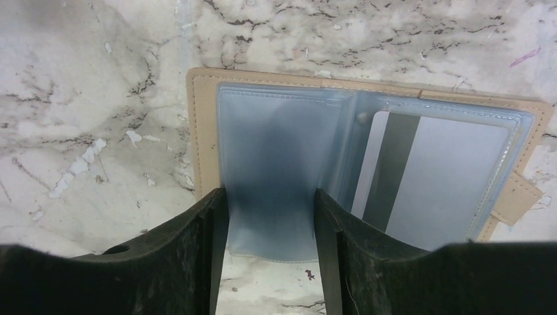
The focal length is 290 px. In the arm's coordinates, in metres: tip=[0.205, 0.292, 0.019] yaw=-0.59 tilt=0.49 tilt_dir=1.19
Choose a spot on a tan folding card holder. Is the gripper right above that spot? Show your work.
Tan folding card holder: at (519, 196)
Where the gripper would land: (270, 192)
Error right in the image: about 0.126 m
Error up in the image: about 0.002 m
Image right, in the arm's axes = (cos(yaw), sin(yaw)) = (cos(-0.59), sin(-0.59)) = (0.831, -0.556)
Image up, in the arm's axes = (-sin(yaw), cos(yaw)) = (0.556, 0.831)
Move = error right * image right + error up * image up = 0.126 * (0.831, -0.556) + 0.002 * (0.556, 0.831) = (0.106, -0.068) m
Goal = tip + move = (0.205, 0.292) + (0.106, -0.068) = (0.311, 0.224) m
Distance to move = sqrt(0.106^2 + (-0.068)^2) = 0.126 m
Lined up (within 0.02 m)? 0.126 >= 0.02, so no
